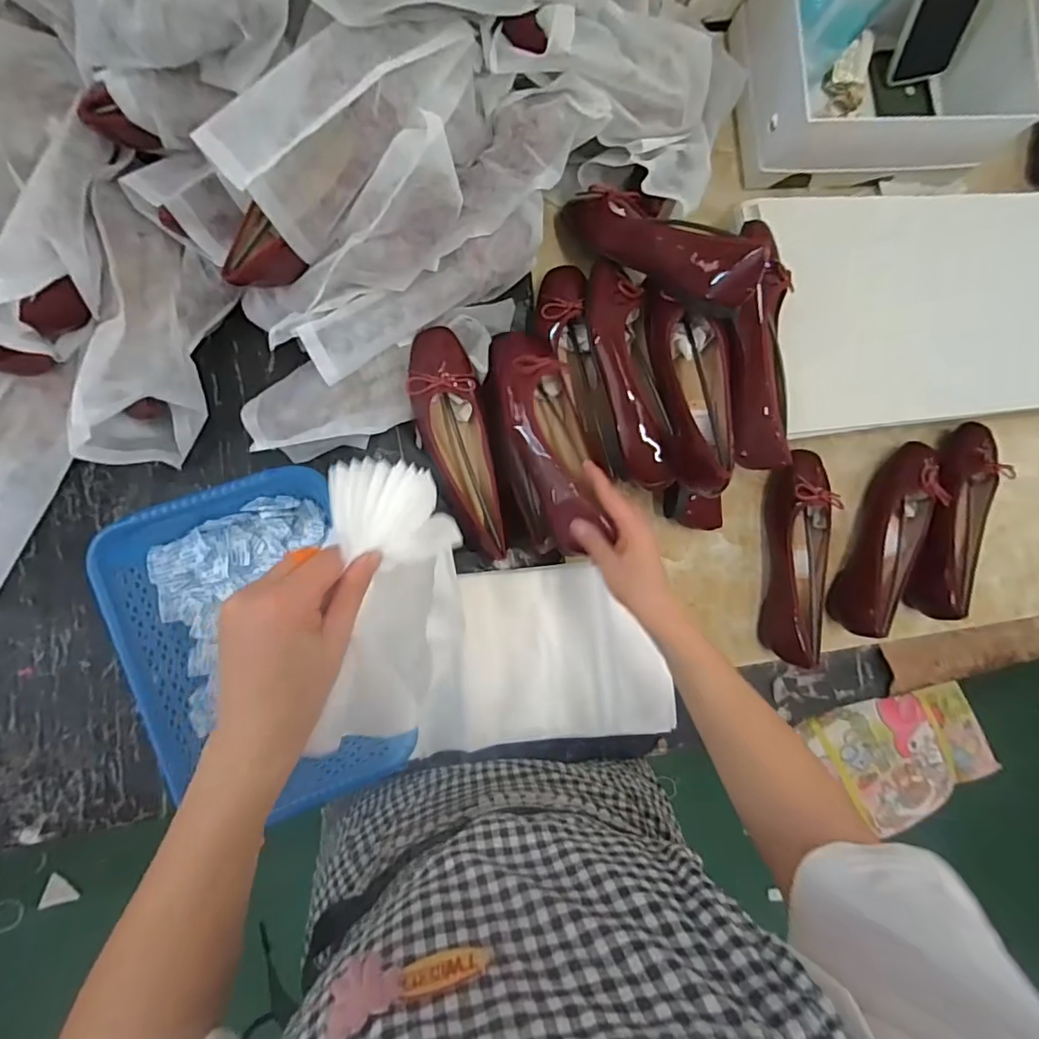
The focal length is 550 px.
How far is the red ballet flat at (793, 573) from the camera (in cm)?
67.8
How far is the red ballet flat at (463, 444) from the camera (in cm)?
62.3
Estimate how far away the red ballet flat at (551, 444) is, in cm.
58.5
